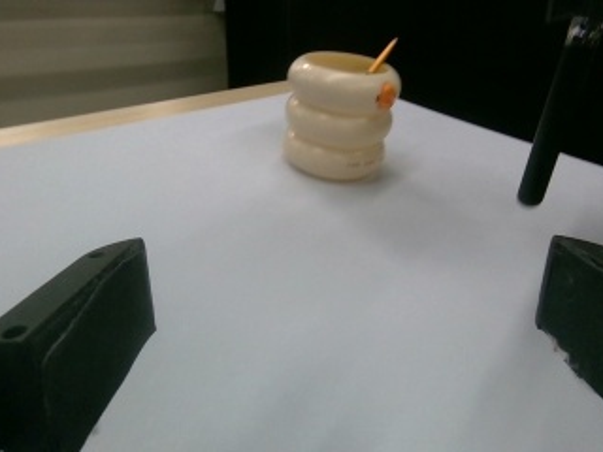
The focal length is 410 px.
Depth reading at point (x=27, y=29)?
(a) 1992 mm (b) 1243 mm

b

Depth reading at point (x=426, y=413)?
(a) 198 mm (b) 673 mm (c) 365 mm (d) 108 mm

a

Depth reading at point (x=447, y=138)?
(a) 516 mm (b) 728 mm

a

